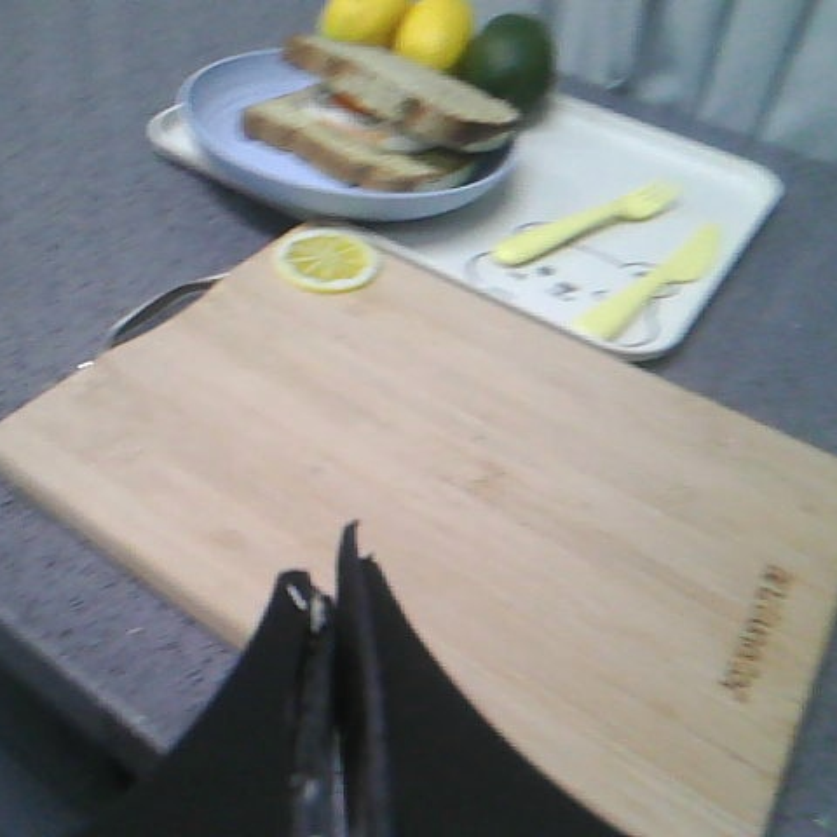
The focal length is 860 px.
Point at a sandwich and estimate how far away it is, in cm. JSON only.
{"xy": [384, 122], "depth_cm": 54.8}
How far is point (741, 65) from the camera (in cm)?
66.3
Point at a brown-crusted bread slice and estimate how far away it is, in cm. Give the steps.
Pixel: (438, 108)
Edge pixels: (283, 45), (508, 137)
Span in the image = sqrt((508 - 283)^2 + (137 - 45)^2) = 243 px
Physical span ≈ 15.5 cm
Distance = focal length * physical span / span in the image = 860 * 15.5 / 243 = 54.9 cm
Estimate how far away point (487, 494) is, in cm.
36.7
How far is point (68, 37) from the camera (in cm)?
71.9
